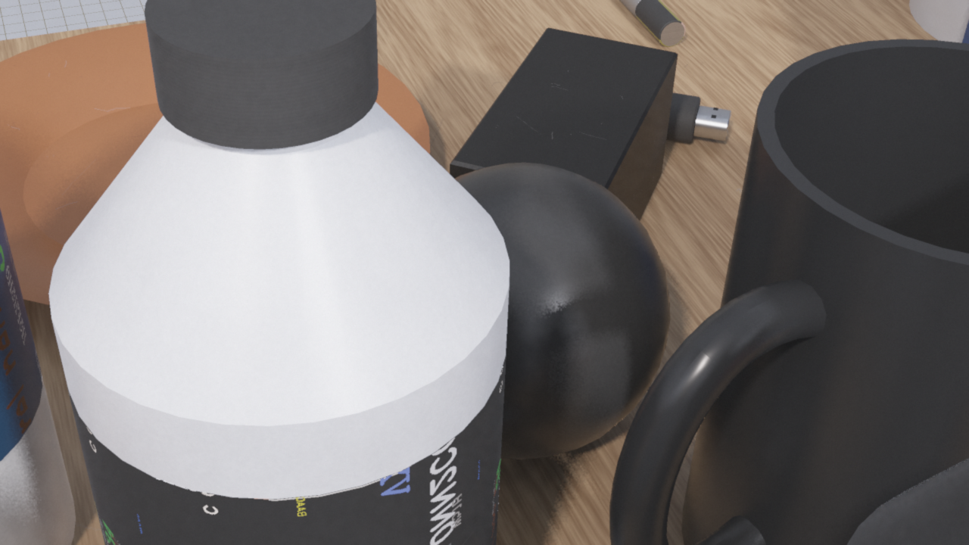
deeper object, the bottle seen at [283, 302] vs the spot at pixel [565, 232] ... the spot at pixel [565, 232]
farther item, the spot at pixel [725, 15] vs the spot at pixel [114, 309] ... the spot at pixel [725, 15]
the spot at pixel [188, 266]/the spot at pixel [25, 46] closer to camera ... the spot at pixel [188, 266]
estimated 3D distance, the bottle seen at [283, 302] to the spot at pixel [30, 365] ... 10.1 cm
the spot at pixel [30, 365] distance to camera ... 24.7 cm
